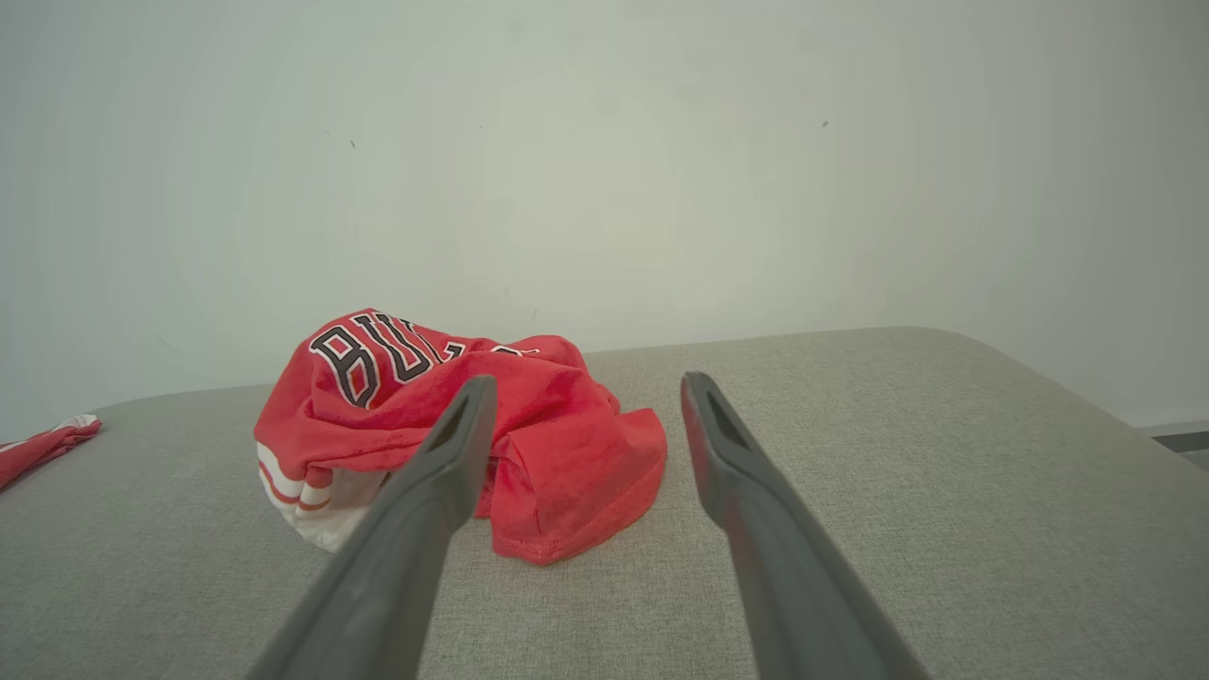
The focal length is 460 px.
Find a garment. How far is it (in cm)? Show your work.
Pixel: (375, 376)
Opposite edges: (257, 423), (664, 450)
Size in the image = sqrt((664 - 257)**2 + (450 - 423)**2) = 408 px
Real size ~ 24.2 cm
Distance from the camera = focal length * real size / size in the image = 460 * 24.2 / 408 = 27.3 cm
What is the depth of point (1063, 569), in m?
0.206
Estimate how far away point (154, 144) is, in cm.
56.5
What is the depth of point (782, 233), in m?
0.582
